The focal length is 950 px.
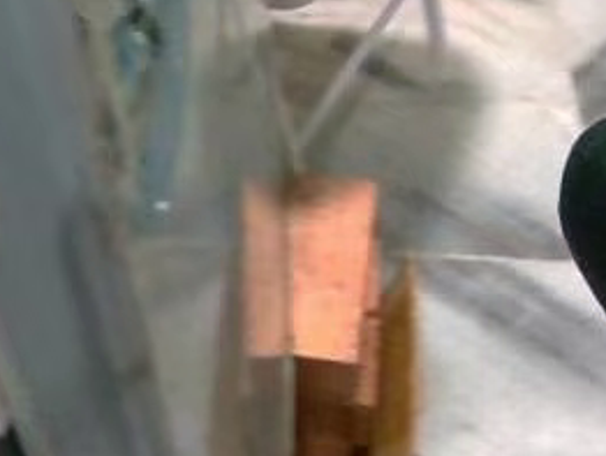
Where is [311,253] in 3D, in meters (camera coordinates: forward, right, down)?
(0.838, 0.006, 0.021)

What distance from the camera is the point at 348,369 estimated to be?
0.779m

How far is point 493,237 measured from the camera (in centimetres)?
109.4

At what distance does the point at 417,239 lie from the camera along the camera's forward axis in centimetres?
109.0

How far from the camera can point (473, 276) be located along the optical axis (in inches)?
41.70

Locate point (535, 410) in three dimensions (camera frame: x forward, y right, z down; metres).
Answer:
(0.957, 0.221, 0.173)

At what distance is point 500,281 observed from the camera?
1.055m

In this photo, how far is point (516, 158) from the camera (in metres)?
1.179

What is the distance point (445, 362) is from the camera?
990 mm

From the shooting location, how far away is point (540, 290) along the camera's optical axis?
104.7 cm

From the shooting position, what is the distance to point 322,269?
2.717 feet
